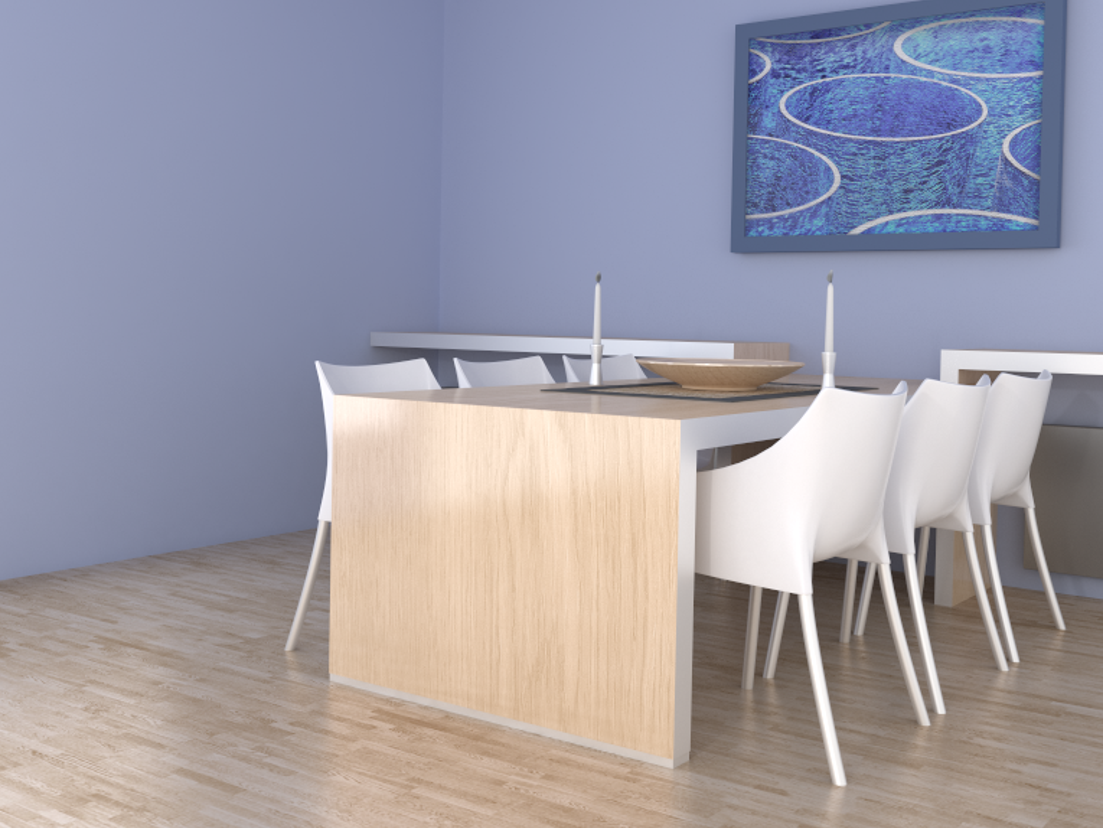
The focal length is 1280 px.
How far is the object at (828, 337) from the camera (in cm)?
346.1
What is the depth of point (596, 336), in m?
3.881
